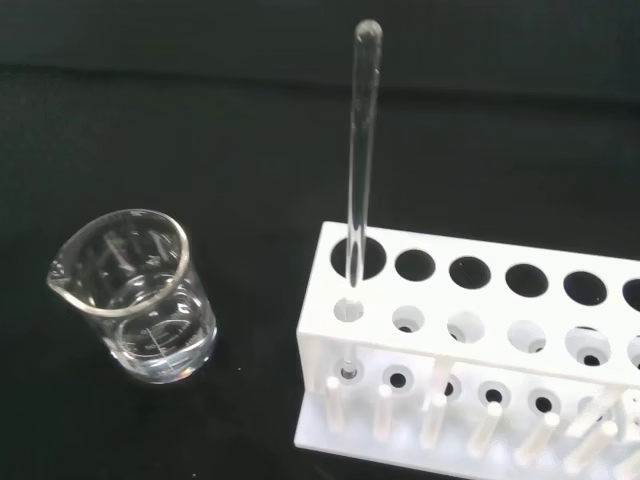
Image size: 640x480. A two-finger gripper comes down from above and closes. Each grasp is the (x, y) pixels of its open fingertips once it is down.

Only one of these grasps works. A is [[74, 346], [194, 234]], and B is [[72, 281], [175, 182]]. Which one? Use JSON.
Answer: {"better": "A", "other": "finger_hits_object"}

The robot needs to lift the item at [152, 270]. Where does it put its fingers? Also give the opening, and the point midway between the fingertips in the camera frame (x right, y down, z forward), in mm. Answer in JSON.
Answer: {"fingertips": [[56, 329], [206, 251]], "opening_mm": 90, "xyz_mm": [-106, 27, 344]}

